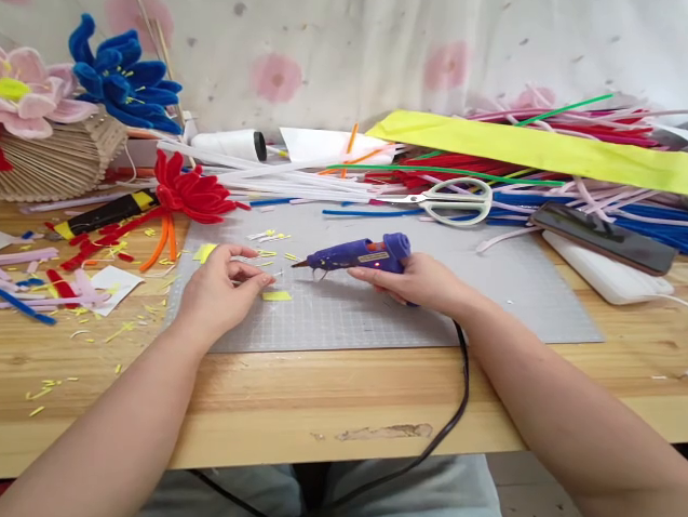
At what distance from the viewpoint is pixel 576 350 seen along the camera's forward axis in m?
0.36

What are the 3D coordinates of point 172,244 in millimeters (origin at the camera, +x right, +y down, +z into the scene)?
(-212, -23, 410)

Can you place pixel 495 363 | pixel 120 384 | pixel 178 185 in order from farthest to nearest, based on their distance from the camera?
pixel 178 185
pixel 495 363
pixel 120 384

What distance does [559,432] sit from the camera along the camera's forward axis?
24.5 cm

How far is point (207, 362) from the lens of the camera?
301mm

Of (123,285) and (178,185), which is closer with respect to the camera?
(123,285)

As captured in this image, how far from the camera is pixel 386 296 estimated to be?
1.230 ft

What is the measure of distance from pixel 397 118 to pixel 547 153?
0.727 ft

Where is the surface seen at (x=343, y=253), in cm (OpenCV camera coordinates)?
(-0.2, -0.6, 33.5)

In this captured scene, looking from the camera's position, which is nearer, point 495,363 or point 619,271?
point 495,363

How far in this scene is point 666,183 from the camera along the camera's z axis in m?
0.46

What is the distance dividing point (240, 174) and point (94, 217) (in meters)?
0.20

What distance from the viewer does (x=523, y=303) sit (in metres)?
0.40

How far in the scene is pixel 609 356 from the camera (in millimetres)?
363

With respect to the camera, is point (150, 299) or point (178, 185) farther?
point (178, 185)

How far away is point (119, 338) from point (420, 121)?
0.56 meters

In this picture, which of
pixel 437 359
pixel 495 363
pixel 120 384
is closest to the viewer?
pixel 120 384

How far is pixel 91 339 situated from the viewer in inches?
12.04

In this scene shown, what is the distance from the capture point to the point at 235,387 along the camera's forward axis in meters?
0.29

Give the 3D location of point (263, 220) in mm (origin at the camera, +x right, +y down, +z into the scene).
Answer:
(-110, -66, 461)

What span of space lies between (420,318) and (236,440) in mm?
226

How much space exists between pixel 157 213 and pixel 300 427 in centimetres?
38.0

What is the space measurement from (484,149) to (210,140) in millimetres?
382
